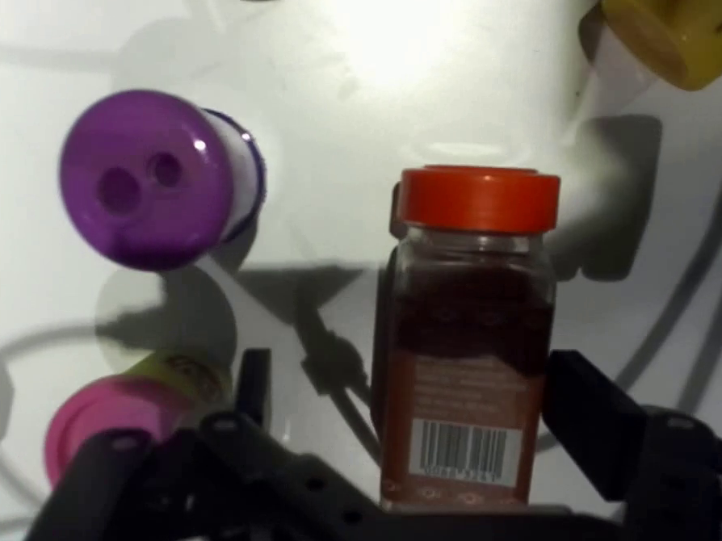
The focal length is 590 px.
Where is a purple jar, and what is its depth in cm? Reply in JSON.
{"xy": [163, 170], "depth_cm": 14.5}
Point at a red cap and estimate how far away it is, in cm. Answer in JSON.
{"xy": [454, 196], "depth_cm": 14.5}
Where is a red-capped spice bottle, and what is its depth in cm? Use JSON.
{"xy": [476, 279], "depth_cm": 14.7}
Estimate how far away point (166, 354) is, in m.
0.207
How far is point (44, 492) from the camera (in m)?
0.237
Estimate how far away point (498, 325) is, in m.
0.147
